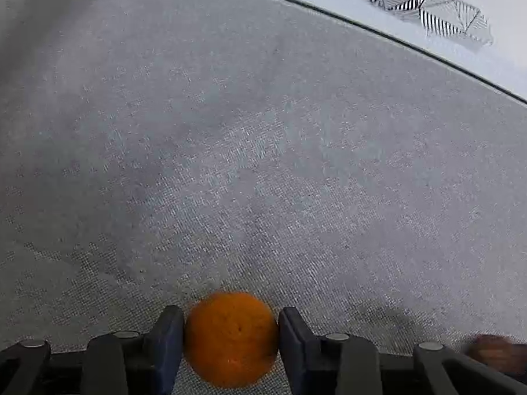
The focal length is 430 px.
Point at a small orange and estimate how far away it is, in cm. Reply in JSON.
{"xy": [232, 333], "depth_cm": 14.3}
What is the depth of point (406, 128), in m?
0.24
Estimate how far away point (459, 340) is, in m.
0.20
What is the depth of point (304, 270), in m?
0.20
